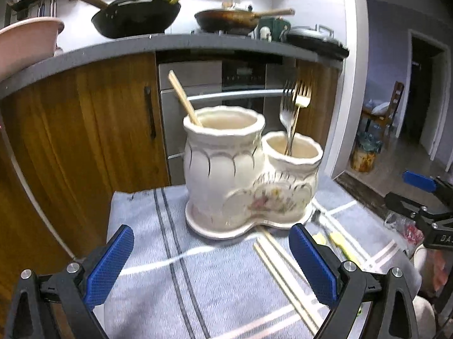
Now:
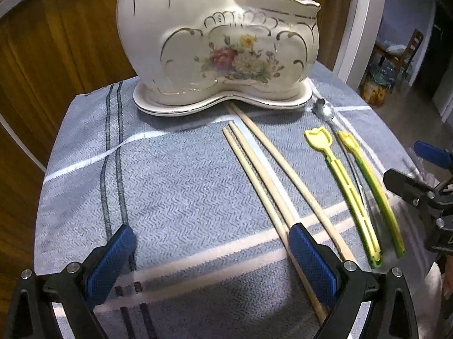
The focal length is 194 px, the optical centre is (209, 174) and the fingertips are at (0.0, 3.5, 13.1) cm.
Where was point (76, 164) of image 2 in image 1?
[142, 266]
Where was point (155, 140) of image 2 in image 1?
[207, 254]
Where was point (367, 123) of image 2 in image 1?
[352, 218]
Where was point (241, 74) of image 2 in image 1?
[268, 209]
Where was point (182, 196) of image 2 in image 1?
[234, 291]
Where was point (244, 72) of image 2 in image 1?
[270, 208]
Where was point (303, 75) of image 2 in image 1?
[307, 203]
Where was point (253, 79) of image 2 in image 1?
[276, 212]
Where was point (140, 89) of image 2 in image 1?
[190, 210]
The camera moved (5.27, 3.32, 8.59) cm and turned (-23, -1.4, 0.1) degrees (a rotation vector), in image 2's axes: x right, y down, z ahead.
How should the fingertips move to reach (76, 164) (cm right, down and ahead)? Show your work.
In image 1: (142, 266)
Lens distortion: too large to triangulate
Estimated depth ≈ 15.7 cm
Right of the camera ≈ -13.1 cm
Down from the camera ≈ -0.9 cm
Offset = (right, down, depth) − fingertips = (-13.1, -0.9, 15.7) − (0.0, 3.5, 13.1) = (-13.1, -4.4, 2.6) cm
Would closing now pinch that exact spot? no
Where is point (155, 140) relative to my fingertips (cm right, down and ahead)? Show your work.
In image 1: (207, 254)
Lens distortion: small
Corrected for the turn = (207, 254) rotated by (23, 1.4, -0.1) degrees = (212, 172)
Disparity in x = 212 − 155 = 57 px
Pixels from centre = 212 − 209 = 3 px
Depth = (focal length × move right − pixels from centre × move ahead) / disparity = (194 × 5.27 − 3 × 8.59) / 57 = (1022.38 − 25.77) / 57 = 996.61 / 57 = 17.5 cm
Right of the camera ≈ -5.1 cm
Down from the camera ≈ -3.2 cm
Offset = (right, down, depth) − fingertips = (-5.1, -3.2, 17.5) − (0.0, 3.5, 13.1) = (-5.1, -6.7, 4.4) cm
Would closing now pinch that exact spot? no
